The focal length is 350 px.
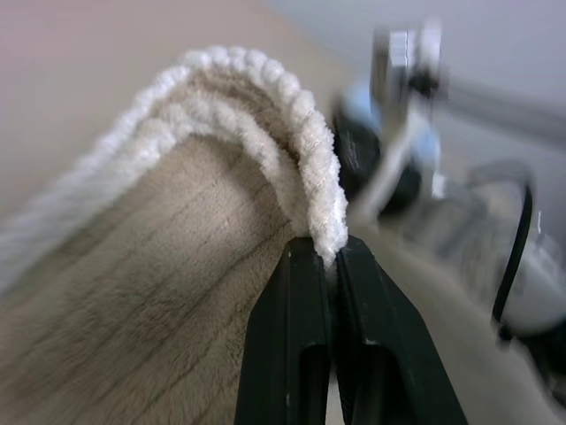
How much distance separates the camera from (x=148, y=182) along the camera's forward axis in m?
0.111

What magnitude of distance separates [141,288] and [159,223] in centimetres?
2.0

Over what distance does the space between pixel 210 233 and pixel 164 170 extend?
0.087 feet

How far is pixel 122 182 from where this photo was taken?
10.9cm

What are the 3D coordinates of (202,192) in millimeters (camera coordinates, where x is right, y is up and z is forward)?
(-25, 7, 110)

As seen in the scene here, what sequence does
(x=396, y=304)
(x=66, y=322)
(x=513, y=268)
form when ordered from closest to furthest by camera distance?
(x=396, y=304) → (x=66, y=322) → (x=513, y=268)

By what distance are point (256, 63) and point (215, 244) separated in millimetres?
55

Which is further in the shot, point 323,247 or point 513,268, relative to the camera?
point 513,268

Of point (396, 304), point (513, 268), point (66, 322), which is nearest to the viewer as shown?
point (396, 304)

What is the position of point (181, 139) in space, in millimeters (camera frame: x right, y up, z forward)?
(-33, 24, 114)

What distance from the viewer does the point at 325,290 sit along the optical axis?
0.069 meters

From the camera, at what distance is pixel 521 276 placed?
0.218 metres

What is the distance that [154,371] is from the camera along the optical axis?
0.090 metres

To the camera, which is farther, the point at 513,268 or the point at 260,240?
the point at 513,268

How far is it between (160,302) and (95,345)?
2.0 centimetres

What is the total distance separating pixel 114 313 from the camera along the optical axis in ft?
0.313

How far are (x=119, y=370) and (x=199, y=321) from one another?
0.077 ft

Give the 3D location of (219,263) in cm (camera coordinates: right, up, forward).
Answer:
(-1.9, -1.5, 10.2)

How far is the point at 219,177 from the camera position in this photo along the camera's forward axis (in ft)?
0.367

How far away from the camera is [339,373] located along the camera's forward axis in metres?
0.067

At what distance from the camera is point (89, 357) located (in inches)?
3.61

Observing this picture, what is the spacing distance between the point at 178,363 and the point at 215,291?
21 millimetres
